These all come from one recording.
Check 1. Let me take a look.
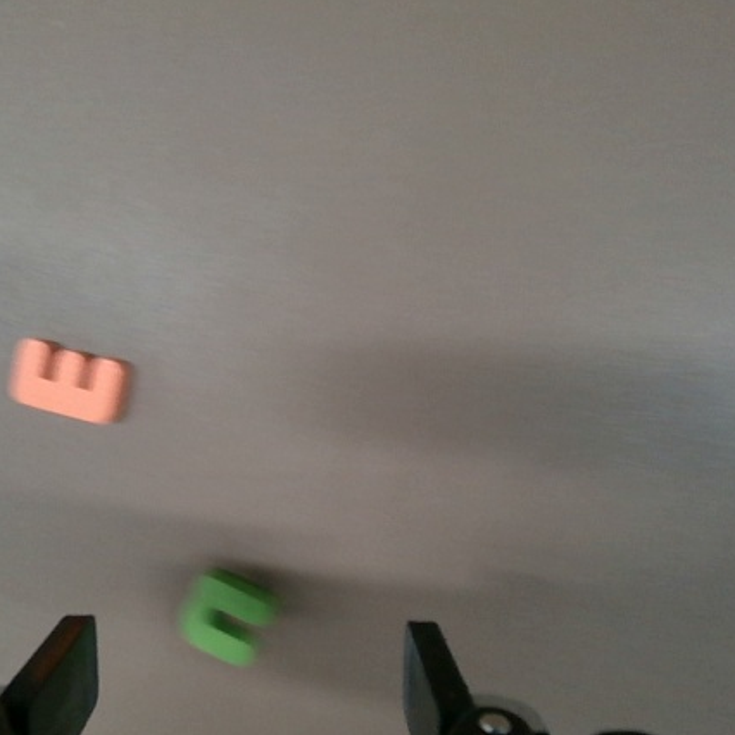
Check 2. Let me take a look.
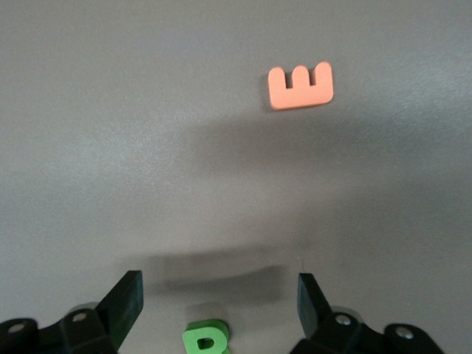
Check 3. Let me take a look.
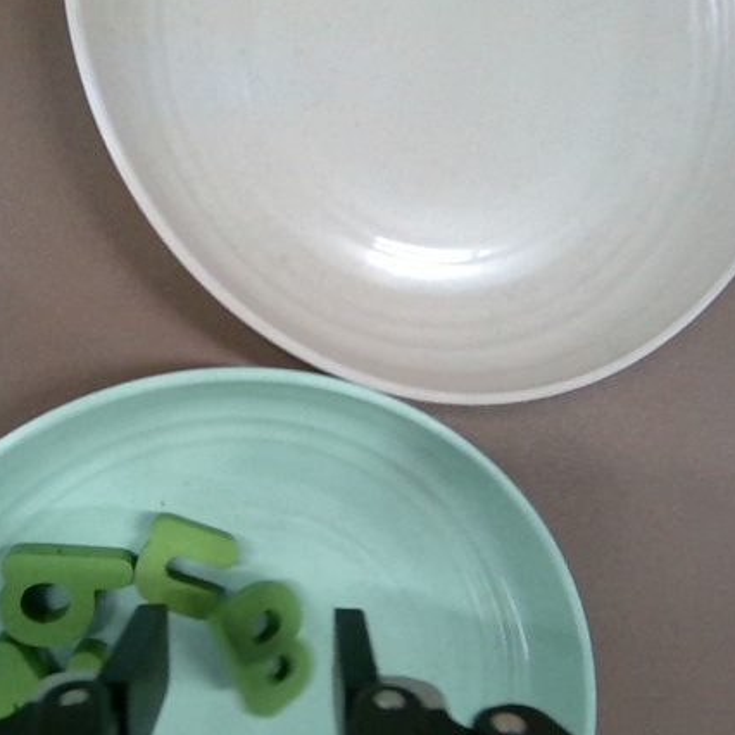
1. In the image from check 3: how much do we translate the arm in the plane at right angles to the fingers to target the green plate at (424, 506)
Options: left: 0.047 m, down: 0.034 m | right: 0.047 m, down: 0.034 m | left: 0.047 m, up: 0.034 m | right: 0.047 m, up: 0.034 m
right: 0.047 m, up: 0.034 m
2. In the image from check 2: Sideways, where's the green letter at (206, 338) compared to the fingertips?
Left: 0.008 m
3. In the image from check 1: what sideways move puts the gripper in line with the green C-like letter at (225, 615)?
Left: 0.011 m
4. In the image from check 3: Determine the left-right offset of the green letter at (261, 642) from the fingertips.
Right: 0.003 m
